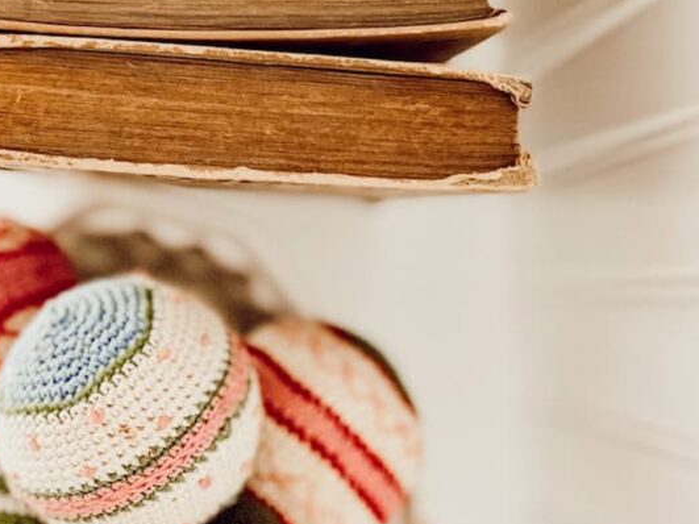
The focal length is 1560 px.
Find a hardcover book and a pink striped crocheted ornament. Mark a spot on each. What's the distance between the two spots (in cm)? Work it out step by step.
Hardcover book: at (224, 113), depth ≈ 36.8 cm
Pink striped crocheted ornament: at (125, 412), depth ≈ 37.1 cm
Difference in the image plane ≈ 7.5 cm
Depth difference = 37.1 − 36.8 = 0.3 cm
Straight-line distance = √(difference in the image plane² + depth difference²) = √(7.5² + 0.3²) = 7.5 cm
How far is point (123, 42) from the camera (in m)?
0.358
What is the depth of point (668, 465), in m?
0.401
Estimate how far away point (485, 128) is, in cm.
37.6
